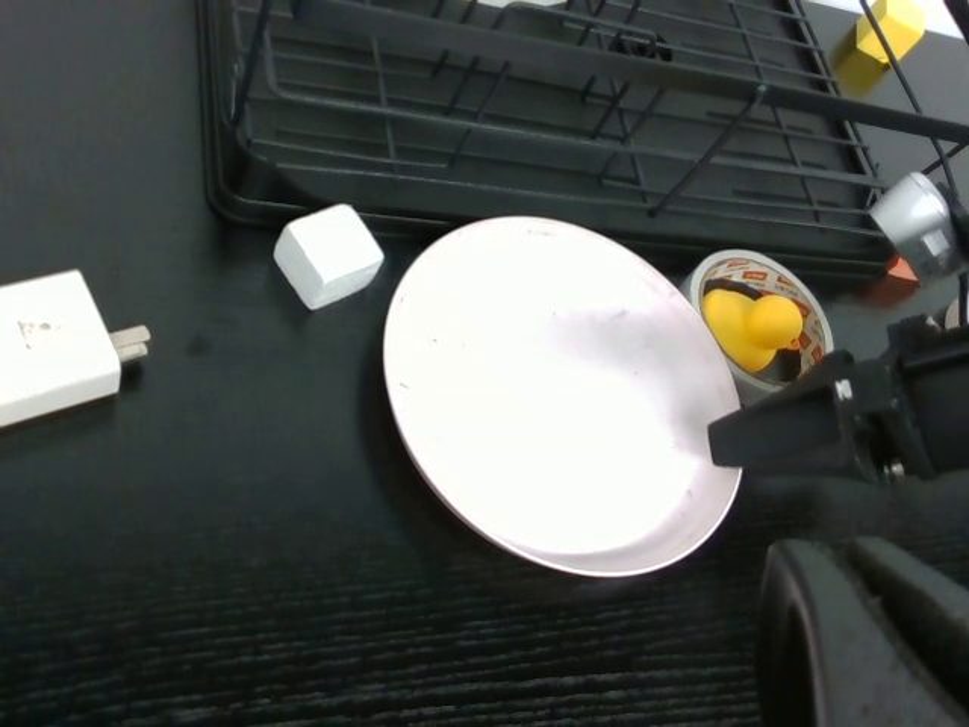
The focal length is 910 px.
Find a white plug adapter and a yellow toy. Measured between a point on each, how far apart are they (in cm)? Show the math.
White plug adapter: at (53, 346), depth ≈ 34.2 cm
Yellow toy: at (751, 321), depth ≈ 48.5 cm
Difference in the image plane ≈ 30.2 cm
Depth difference = 48.5 - 34.2 = 14.3 cm
Distance = sqrt(difference in the image plane^2 + depth difference^2) = sqrt(30.2^2 + 14.3^2) = 33.4 cm
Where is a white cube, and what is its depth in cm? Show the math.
Position in the image: (330, 253)
Opposite edges: (288, 279), (369, 229)
Span in the image = sqrt((369 - 288)^2 + (279 - 229)^2) = 95 px
Physical span ≈ 4.4 cm
Distance from the camera = focal length * physical span / span in the image = 910 * 4.4 / 95 = 42.1 cm
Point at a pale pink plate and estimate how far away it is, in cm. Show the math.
Position in the image: (551, 399)
Opposite edges: (405, 275), (721, 522)
Span in the image = sqrt((721 - 405)^2 + (522 - 275)^2) = 401 px
Physical span ≈ 18.8 cm
Distance from the camera = focal length * physical span / span in the image = 910 * 18.8 / 401 = 42.7 cm
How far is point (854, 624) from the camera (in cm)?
8.8
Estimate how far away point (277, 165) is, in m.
0.42
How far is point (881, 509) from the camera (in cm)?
49.7
